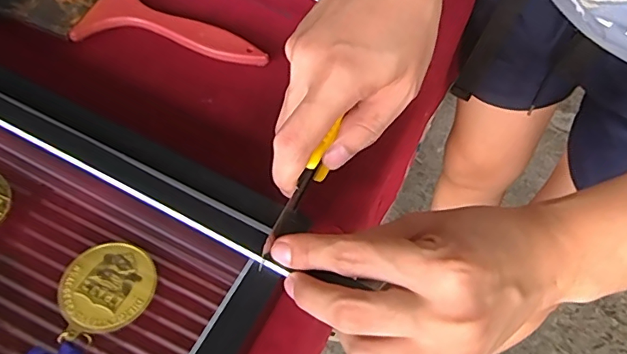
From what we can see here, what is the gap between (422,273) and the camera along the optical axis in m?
0.214

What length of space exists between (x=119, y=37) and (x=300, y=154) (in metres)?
0.232

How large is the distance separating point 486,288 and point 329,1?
0.167 metres

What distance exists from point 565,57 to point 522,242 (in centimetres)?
29.0

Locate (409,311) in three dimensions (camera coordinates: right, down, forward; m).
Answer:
(0.041, 0.057, 0.212)

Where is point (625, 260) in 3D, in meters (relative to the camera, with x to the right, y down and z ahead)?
(0.157, 0.042, 0.246)

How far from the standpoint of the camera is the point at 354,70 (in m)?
0.247

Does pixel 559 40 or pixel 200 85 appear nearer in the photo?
pixel 200 85

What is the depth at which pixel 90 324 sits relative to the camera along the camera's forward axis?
10.27 inches

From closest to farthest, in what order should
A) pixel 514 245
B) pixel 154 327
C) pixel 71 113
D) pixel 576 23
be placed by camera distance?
1. pixel 514 245
2. pixel 154 327
3. pixel 71 113
4. pixel 576 23

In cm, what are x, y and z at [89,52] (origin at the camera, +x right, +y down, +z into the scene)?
(-17.4, -9.7, 39.2)

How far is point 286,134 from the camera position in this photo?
24.9 cm

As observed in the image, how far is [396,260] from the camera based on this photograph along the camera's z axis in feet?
0.722

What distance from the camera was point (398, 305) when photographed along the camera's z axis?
0.213 metres

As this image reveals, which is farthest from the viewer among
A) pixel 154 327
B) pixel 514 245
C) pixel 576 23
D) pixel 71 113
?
pixel 576 23

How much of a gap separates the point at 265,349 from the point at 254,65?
8.51 inches

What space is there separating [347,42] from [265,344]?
0.557ft

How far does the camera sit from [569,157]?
52.9 cm

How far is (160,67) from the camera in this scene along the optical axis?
39.0 cm

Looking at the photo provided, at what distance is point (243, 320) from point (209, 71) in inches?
8.27

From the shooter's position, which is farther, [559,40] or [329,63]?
[559,40]

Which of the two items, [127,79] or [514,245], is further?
[127,79]

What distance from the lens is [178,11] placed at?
423 mm
